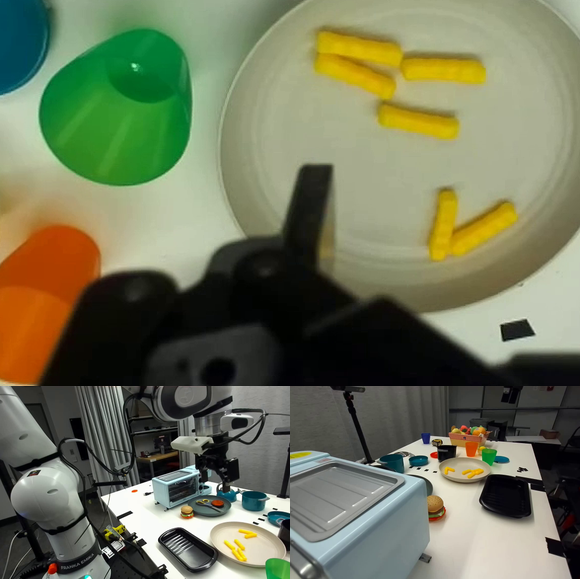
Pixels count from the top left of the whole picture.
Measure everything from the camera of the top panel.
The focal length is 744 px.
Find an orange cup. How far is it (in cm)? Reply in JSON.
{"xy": [23, 305], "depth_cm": 44.3}
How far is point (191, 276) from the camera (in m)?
0.535
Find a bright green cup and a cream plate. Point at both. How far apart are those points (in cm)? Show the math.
Bright green cup: pixel (120, 123), depth ~ 44.3 cm
Cream plate: pixel (546, 133), depth ~ 49.2 cm
Gap across the image ~ 26.3 cm
Depth gap = 49.2 - 44.3 = 4.9 cm
Straight-line distance = sqrt(gap across the image**2 + depth gap**2) = sqrt(26.3**2 + 4.9**2) = 26.8 cm
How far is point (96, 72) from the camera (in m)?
0.417
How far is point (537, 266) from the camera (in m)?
0.505
